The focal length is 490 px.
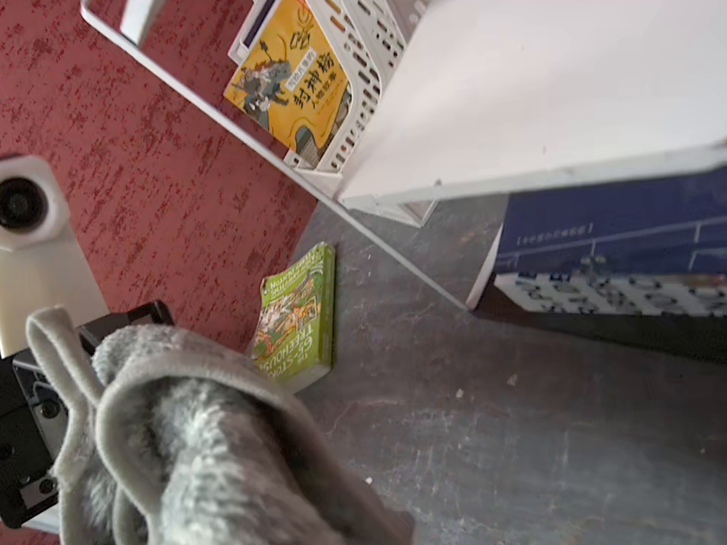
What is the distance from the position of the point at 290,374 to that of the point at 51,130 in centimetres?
49.8

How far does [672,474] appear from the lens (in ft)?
0.975

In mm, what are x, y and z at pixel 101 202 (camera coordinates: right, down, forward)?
(-413, -103, 726)

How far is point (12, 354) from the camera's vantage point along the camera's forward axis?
0.182 meters

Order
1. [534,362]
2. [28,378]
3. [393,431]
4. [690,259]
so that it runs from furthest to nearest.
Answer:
[393,431] > [534,362] > [690,259] > [28,378]

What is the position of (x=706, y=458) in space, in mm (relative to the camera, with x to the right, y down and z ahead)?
(180, 95, 291)

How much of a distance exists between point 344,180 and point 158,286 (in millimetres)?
528

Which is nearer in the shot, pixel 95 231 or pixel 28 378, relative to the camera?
pixel 28 378

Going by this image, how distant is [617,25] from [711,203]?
96 mm

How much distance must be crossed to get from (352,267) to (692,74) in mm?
498

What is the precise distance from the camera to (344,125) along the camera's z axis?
698 mm

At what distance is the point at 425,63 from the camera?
0.370m

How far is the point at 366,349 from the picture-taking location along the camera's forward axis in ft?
1.833

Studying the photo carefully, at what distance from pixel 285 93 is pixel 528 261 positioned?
472 millimetres

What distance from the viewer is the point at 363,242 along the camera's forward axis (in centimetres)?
68.1

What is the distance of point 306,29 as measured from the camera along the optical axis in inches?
26.17

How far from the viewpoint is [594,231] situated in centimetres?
31.2

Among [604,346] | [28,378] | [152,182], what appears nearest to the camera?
[28,378]

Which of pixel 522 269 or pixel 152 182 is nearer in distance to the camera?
pixel 522 269

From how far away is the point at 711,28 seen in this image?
20.1 cm

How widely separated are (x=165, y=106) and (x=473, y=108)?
2.108 feet

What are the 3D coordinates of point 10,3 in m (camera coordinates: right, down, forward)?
(-0.504, -0.358, 0.655)

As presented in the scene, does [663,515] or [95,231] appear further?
[95,231]
